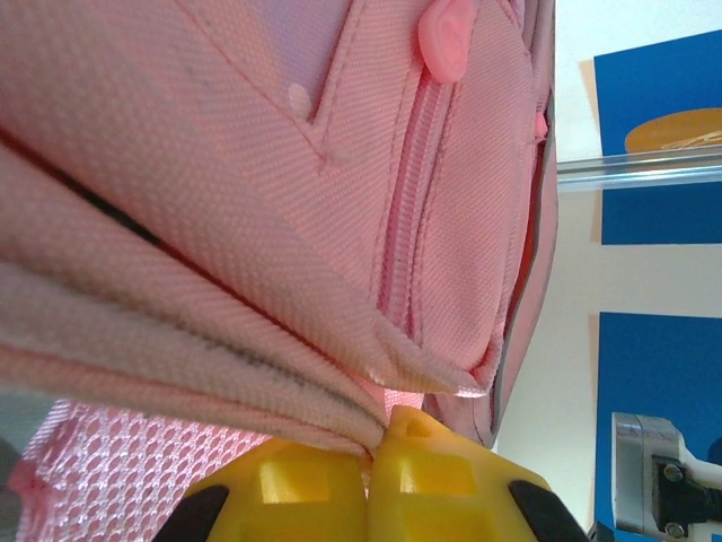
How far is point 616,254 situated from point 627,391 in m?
0.21

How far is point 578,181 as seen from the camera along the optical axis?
750 millimetres

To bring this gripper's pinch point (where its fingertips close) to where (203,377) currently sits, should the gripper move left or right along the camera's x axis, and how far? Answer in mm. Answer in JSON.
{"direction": "left", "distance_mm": 23}

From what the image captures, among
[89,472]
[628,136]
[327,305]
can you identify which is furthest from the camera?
[628,136]

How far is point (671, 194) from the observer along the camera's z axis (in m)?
0.69

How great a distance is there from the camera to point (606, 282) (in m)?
0.71

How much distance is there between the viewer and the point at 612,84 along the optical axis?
543 millimetres

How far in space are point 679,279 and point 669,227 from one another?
84 millimetres

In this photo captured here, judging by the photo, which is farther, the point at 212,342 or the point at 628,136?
the point at 628,136

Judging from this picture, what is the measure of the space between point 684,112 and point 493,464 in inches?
27.27

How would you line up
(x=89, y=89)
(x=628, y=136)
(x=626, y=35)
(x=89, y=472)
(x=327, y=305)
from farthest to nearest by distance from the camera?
(x=628, y=136)
(x=626, y=35)
(x=89, y=472)
(x=327, y=305)
(x=89, y=89)

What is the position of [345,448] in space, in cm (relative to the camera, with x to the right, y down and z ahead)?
(-0.3, 3.0, 7.4)

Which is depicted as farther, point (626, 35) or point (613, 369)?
point (613, 369)

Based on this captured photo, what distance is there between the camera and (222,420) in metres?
0.06

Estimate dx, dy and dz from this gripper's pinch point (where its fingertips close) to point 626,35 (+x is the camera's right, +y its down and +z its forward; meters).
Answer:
(0.282, -0.286, 0.376)

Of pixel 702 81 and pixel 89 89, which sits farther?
pixel 702 81

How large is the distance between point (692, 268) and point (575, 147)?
250 mm

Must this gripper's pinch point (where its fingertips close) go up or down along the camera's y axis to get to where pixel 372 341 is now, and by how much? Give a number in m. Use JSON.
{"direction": "up", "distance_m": 0.021}

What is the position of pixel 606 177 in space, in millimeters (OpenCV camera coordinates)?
(404, -152, 726)

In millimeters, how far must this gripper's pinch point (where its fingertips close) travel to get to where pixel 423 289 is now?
54

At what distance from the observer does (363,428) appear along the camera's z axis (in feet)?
0.26

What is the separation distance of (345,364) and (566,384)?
2.351 feet

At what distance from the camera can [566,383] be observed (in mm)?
697

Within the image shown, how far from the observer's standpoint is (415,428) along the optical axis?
0.08 metres

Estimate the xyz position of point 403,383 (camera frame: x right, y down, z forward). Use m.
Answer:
(0.009, 0.025, 0.098)

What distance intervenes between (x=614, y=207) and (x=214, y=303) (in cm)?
80.5

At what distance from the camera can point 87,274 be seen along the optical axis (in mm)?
51
